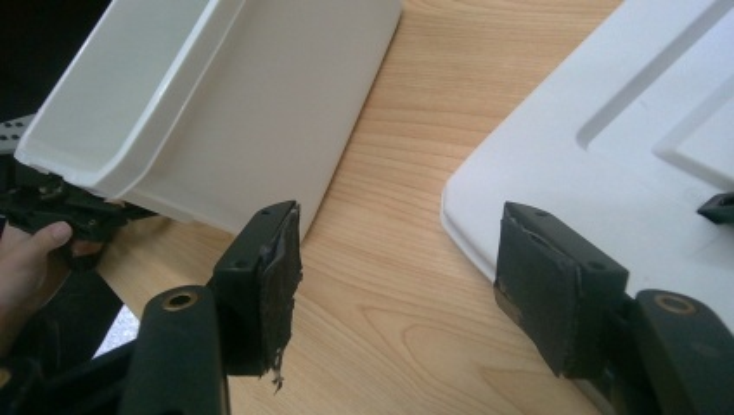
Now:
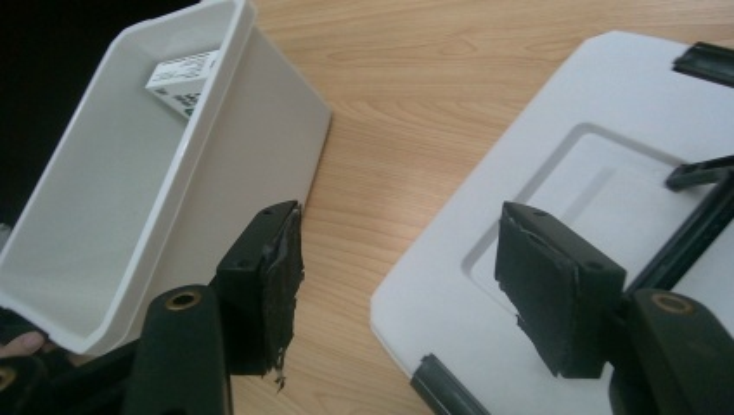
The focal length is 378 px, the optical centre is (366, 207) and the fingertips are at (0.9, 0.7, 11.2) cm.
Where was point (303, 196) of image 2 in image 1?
[361, 97]
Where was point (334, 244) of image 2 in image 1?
[397, 144]
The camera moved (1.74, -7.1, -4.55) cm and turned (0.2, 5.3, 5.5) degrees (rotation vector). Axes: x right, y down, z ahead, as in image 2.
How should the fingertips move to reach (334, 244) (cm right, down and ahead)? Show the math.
Match in image 1: (397, 144)
Lens distortion: small
With the camera's turn undone = (397, 144) rotated by (-0.2, -5.3, -5.5) degrees = (356, 145)
Parallax in y = 145 - 244 = -99 px
Pixels from centre = 145 - 207 = -62 px
Depth = (focal length · move down - pixels from centre · move ahead) / parallax = (378 · (-7.1) - (-62) · (-4.55)) / (-99) = (-2683.8 - 282.1) / (-99) = -2965.9 / (-99) = 30.0 cm
Right of the camera = (x - centre x) · depth / focal length = (334 - 366) · 30.0 / 378 = -2.5 cm
Down from the camera = (y - centre y) · depth / focal length = (244 - 207) · 30.0 / 378 = 2.9 cm
From the fingertips = (right, down, depth) - fingertips = (-2.5, 2.9, 30.0) - (0.9, 0.7, 11.2) = (-3.4, 2.2, 18.8) cm
Between the fingers? no
